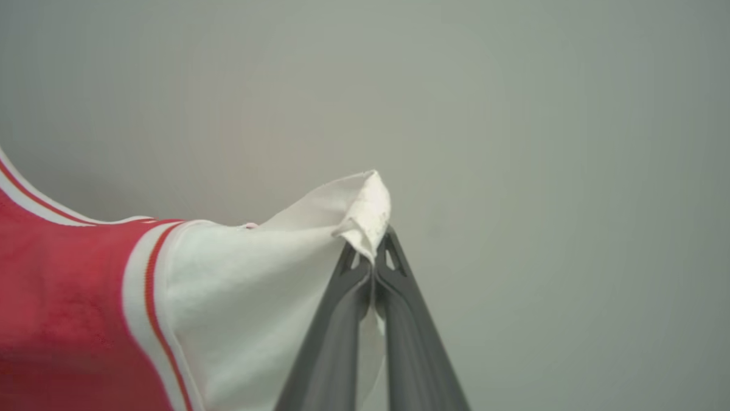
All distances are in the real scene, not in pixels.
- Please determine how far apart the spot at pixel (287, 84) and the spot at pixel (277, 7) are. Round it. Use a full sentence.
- Going straight from the spot at pixel (287, 84) to the spot at pixel (277, 7) covers 0.08 m.
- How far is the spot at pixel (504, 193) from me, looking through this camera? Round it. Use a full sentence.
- Looking through the camera, the spot at pixel (504, 193) is about 0.31 m away.
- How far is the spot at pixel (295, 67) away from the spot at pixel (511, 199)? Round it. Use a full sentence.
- Going straight from the spot at pixel (295, 67) to the spot at pixel (511, 199) covers 0.27 m.
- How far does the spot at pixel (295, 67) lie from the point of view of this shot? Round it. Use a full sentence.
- The spot at pixel (295, 67) lies at roughly 0.31 m from the camera.
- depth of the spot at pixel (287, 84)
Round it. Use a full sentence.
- The camera's distance to the spot at pixel (287, 84) comes out to 0.31 m.
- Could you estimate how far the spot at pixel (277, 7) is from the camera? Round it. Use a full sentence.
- As far as I can tell, the spot at pixel (277, 7) is 0.30 m from the camera.
